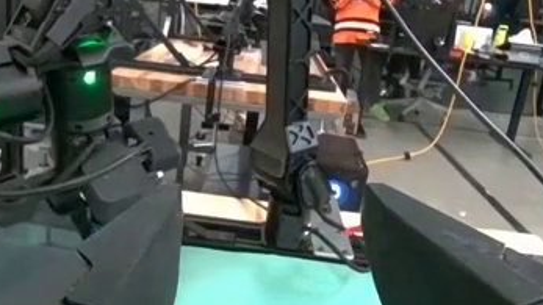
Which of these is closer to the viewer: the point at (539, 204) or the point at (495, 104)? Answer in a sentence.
That would be the point at (539, 204).
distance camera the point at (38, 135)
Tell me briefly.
412 millimetres.
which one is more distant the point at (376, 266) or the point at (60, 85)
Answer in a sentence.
I'd go with the point at (60, 85).
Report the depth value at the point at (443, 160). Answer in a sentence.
I'd estimate 3490 millimetres.
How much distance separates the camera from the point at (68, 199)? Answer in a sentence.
The depth is 428 millimetres.
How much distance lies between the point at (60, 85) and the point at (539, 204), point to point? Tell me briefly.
About 3073 millimetres apart.
